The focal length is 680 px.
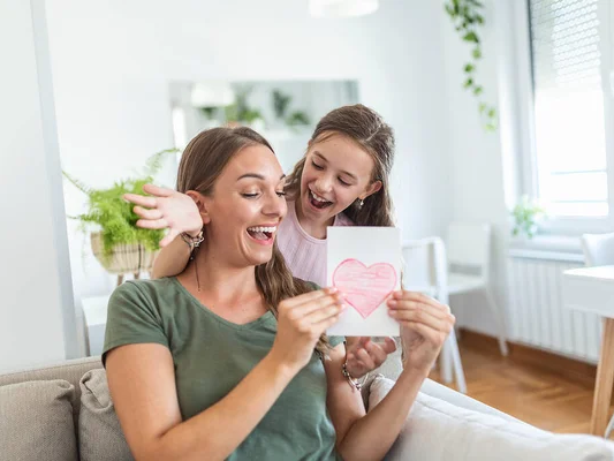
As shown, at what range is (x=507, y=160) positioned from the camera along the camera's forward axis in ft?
13.3

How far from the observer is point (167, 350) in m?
1.21

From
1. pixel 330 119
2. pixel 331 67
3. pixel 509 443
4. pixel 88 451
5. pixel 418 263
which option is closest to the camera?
pixel 509 443

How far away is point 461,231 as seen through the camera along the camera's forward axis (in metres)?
4.27

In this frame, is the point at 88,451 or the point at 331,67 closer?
the point at 88,451

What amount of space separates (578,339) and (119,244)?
2.41 metres

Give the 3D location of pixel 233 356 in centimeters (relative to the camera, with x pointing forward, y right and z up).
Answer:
(125, -14, -23)

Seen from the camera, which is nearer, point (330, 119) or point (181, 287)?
point (181, 287)

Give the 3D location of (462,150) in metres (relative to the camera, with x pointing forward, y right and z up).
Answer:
(4.42, 1.01, 0.52)

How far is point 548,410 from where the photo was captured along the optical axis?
3.12 meters

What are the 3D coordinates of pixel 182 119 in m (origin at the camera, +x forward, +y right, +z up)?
(3.88, -0.71, 0.64)

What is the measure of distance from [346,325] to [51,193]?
36.5 inches

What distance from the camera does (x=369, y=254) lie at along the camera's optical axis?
1.13 metres

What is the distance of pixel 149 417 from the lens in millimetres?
1092

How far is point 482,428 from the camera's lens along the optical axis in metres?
1.21

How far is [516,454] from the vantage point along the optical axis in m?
1.11

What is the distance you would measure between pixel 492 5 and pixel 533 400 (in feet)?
7.42

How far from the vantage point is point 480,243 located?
4083 millimetres

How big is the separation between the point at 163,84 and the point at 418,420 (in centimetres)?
297

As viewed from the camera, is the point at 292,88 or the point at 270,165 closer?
the point at 270,165

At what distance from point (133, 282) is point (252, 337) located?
0.26m

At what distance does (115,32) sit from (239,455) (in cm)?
307

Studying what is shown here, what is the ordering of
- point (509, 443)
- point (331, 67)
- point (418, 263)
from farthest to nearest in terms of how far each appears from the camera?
point (331, 67) > point (418, 263) > point (509, 443)
